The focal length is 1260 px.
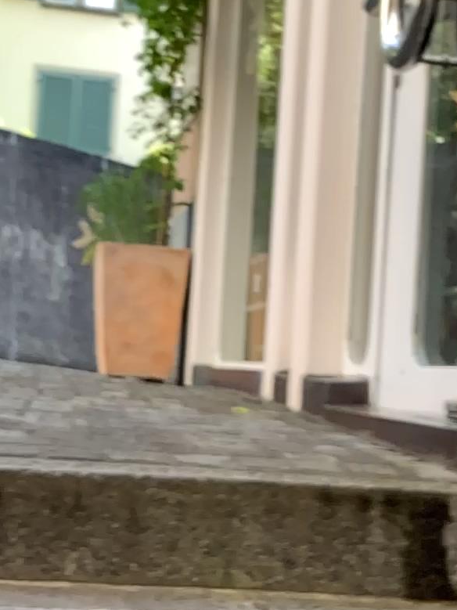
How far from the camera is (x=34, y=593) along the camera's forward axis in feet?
5.44

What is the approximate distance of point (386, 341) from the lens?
3067 millimetres

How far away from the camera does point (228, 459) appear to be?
6.80 ft

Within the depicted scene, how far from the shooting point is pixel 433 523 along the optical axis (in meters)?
1.94

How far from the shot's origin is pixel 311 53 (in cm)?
398

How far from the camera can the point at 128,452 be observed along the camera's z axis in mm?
2110

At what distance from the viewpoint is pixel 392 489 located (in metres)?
1.91

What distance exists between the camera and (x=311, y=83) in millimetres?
3957

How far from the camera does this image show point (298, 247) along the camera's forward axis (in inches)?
150
